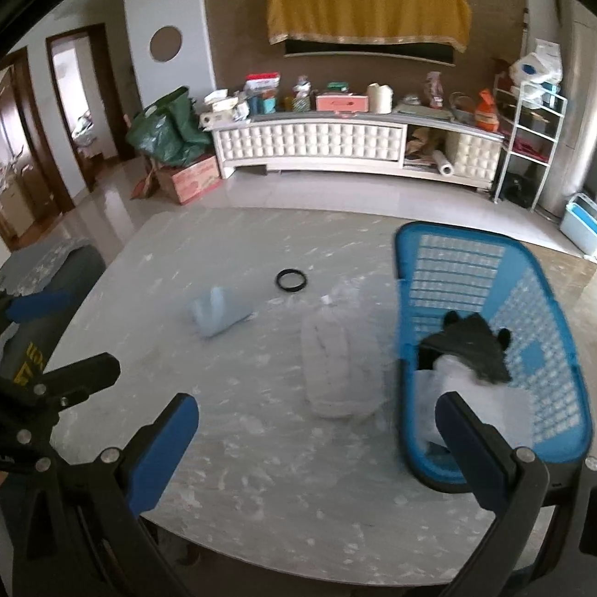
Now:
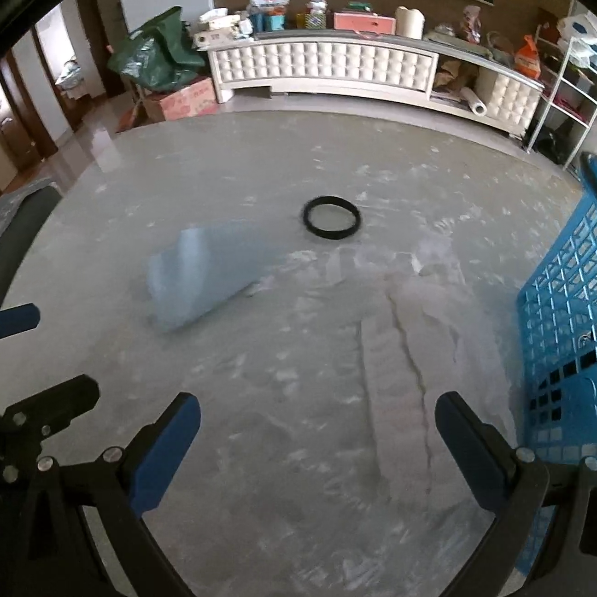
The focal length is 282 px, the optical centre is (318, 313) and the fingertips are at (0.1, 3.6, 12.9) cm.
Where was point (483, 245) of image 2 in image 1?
[384, 287]
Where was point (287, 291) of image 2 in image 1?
[265, 318]
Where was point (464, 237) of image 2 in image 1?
[370, 284]
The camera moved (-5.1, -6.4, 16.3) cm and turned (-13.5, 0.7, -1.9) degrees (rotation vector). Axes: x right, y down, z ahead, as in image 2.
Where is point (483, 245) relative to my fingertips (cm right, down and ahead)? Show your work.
Same point in image 1: (384, 287)
Lens distortion: too large to triangulate
Estimated depth ≈ 19.9 cm
Right of the camera ≈ 13.6 cm
Down from the camera ≈ -5.6 cm
Offset = (right, down, depth) - fingertips = (13.6, -5.6, 19.9) - (0.1, 3.6, 12.9) = (13.5, -9.2, 7.0) cm
Is that point where the fingertips would close? no
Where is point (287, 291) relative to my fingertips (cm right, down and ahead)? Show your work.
Same point in image 1: (265, 318)
Lens distortion: small
Corrected for the turn = (265, 318) rotated by (13.5, -0.7, 1.9) degrees = (261, 249)
Shift in y = 249 - 291 = -42 px
Pixels from centre = 249 - 313 = -64 px
Depth = (focal length · move down - pixels from centre · move ahead) / shift = (282 · (-6.4) - (-64) · 16.3) / (-42) = (-1804.8 - (-1043.2)) / (-42) = -761.6 / (-42) = 18.1 cm
Right of the camera = (x - centre x) · depth / focal length = (287 - 318) · 18.1 / 282 = -2.0 cm
Down from the camera = (y - centre y) · depth / focal length = (291 - 313) · 18.1 / 282 = -1.4 cm
Offset = (right, down, depth) - fingertips = (-2.0, -1.4, 18.1) - (0.1, 3.6, 12.9) = (-2.1, -5.0, 5.2) cm
Is that point where the fingertips would close? no
